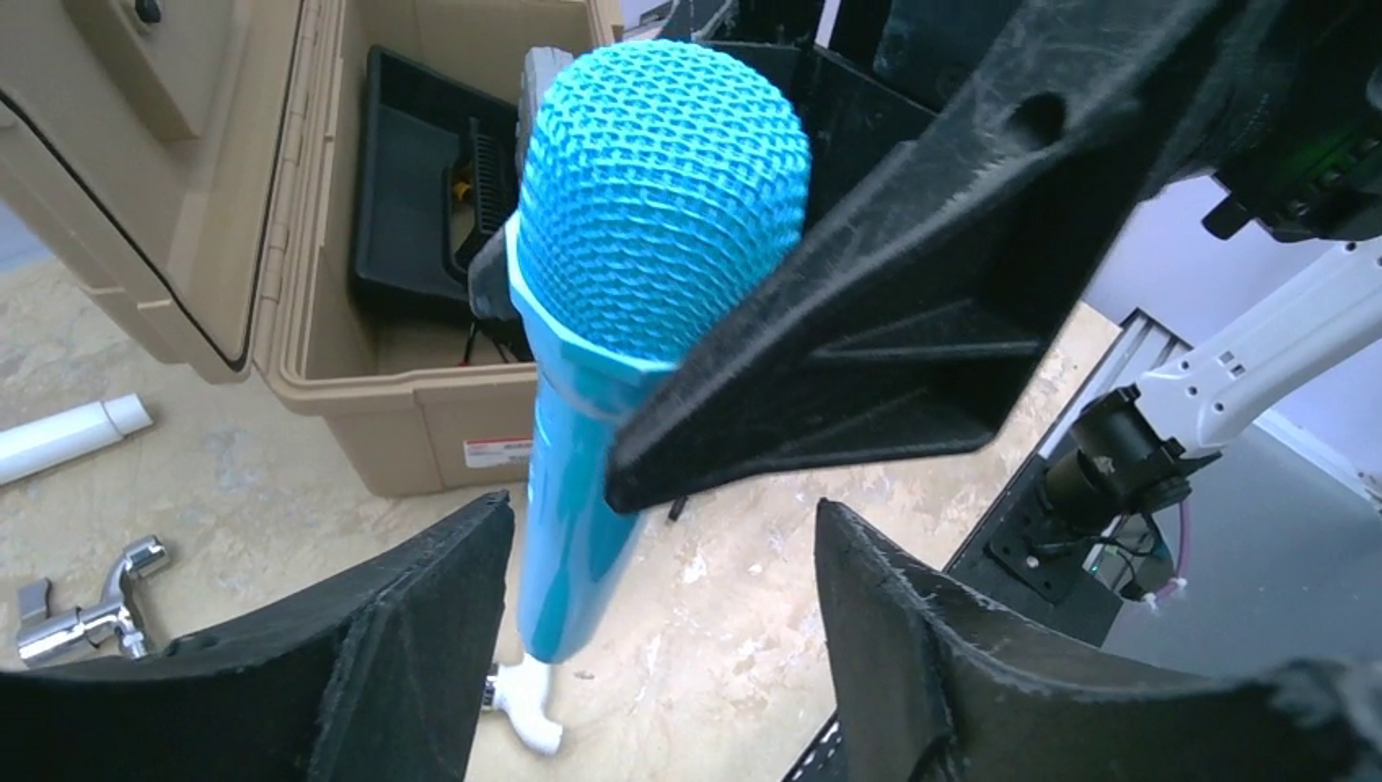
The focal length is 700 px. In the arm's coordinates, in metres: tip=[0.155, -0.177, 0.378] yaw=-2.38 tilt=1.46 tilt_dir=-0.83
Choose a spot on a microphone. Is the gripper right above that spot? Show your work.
Microphone: at (654, 224)
Spot straight below the gripper: (664, 511)
Offset right in the image ~ -0.010 m
Offset up in the image ~ 0.005 m
Image right, in the arm's axes = (cos(yaw), sin(yaw)) = (cos(-2.38), sin(-2.38)) = (-0.724, -0.690)
Image up, in the arm's axes = (-sin(yaw), cos(yaw)) = (0.690, -0.724)
Move = offset right * image right + offset up * image up = -0.010 * (-0.724, -0.690) + 0.005 * (0.690, -0.724) = (0.011, 0.003) m
New position = tip + move = (0.155, -0.177) + (0.011, 0.003) = (0.166, -0.174) m
Distance to move = sqrt(0.011**2 + 0.003**2) = 0.011 m
Lined up (within 0.02 m)? 0.011 < 0.02, so yes
